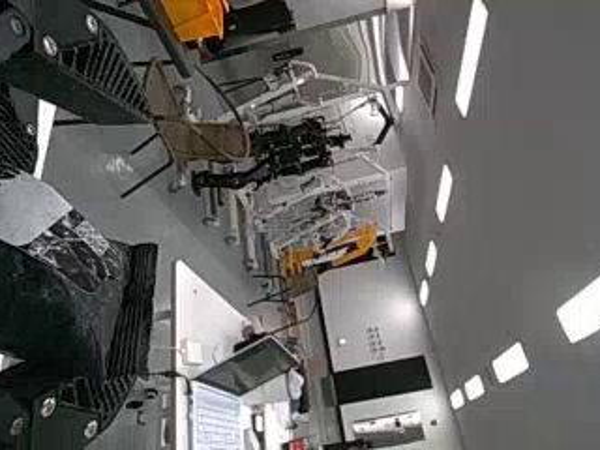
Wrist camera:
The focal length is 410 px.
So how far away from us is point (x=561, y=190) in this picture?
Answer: Close to 298.5 cm.
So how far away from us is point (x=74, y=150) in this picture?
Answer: Close to 195.3 cm.
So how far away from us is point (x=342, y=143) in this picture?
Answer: Close to 328.1 cm.
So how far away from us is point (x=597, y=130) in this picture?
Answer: Close to 245.4 cm.
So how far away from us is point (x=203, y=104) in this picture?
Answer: Close to 412.1 cm.
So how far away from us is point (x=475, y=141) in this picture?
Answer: Close to 443.3 cm.
